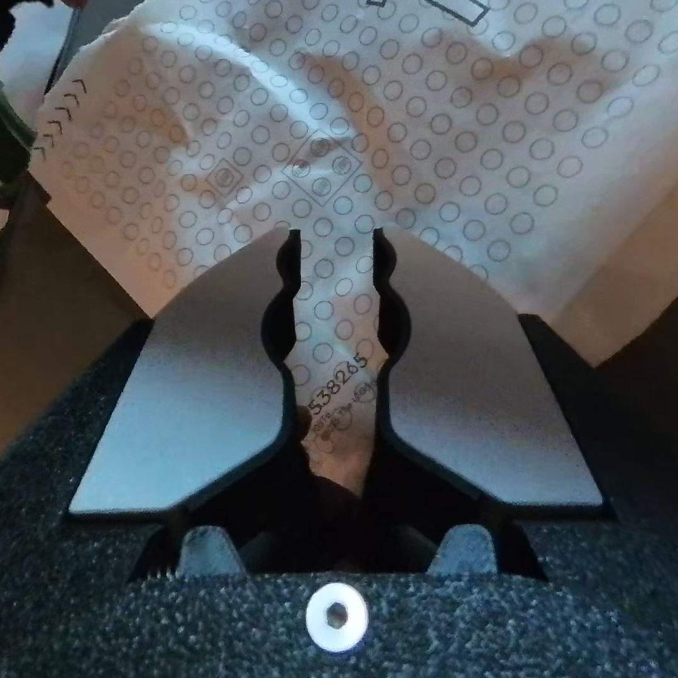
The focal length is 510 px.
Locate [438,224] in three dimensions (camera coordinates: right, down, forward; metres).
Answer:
(0.027, -0.033, 0.137)

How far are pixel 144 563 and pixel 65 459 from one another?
20mm

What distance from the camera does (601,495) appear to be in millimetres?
68

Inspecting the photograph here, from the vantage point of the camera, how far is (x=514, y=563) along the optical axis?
2.66 inches

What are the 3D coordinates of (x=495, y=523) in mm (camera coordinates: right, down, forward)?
(19, 22, 67)

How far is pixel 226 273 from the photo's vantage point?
106mm

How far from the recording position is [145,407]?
79 mm

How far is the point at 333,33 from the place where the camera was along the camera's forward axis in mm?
146

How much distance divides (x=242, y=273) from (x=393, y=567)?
0.085 meters

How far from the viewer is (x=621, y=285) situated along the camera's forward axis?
121 millimetres

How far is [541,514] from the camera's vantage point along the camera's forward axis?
0.066m

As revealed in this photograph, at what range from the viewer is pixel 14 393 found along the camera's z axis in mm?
180

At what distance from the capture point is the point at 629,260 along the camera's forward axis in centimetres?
11.9

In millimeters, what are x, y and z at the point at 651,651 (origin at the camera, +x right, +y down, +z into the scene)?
(29, 28, 52)
